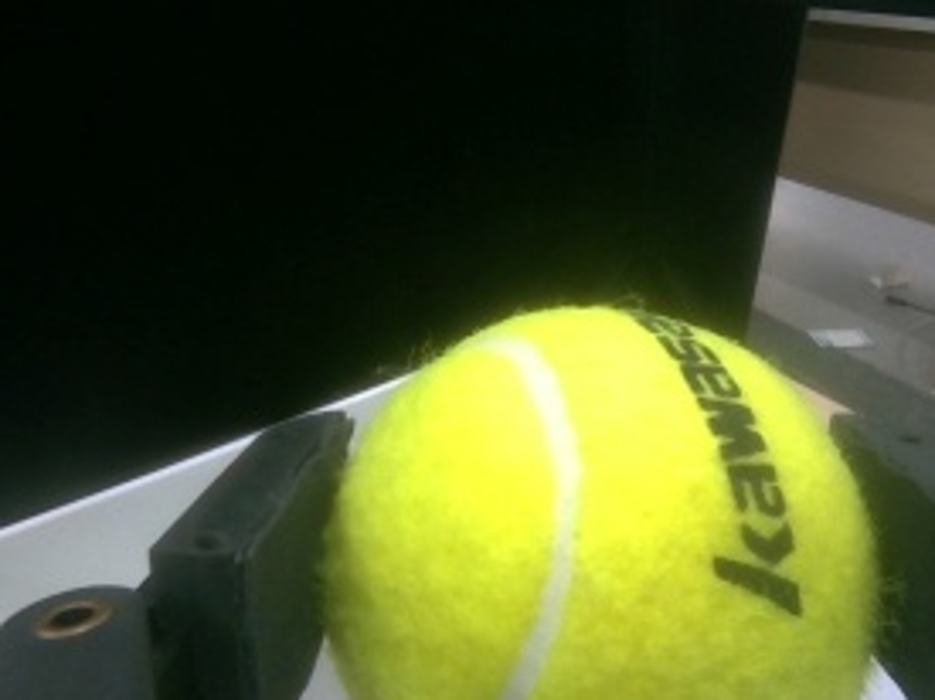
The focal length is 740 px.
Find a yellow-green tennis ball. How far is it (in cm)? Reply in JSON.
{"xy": [603, 558], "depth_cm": 6.6}
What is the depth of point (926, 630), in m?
0.076
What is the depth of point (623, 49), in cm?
124.8
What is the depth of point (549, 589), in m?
0.067
